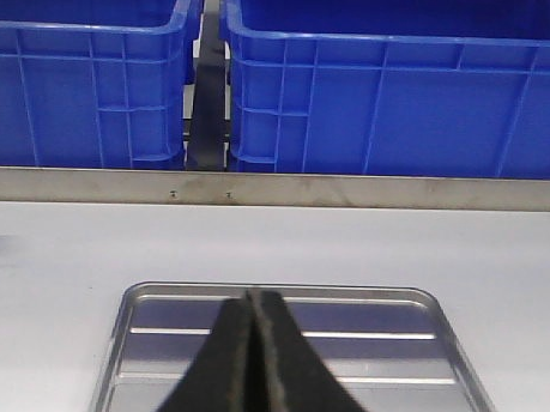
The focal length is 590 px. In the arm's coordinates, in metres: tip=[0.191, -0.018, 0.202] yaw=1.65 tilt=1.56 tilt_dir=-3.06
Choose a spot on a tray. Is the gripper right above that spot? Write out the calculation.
Tray: pixel (385, 340)
Going straight down, the gripper lands: below the image
Error right in the image ≈ 0.101 m
Error up in the image ≈ 0.250 m
Image right, in the arm's axes = (cos(yaw), sin(yaw)) = (cos(1.65), sin(1.65)) = (-0.079, 0.997)
Image up, in the arm's axes = (-sin(yaw), cos(yaw)) = (-0.997, -0.079)
Move = error right * image right + error up * image up = 0.101 * (-0.079, 0.997) + 0.250 * (-0.997, -0.079) = (-0.257, 0.081) m
Target = tip + move = (0.191, -0.018) + (-0.257, 0.081) = (-0.066, 0.063) m
Length of the move = sqrt((-0.257)^2 + 0.081^2) = 0.269 m
Lined up (within 0.02 m)? 0.269 >= 0.02, so no
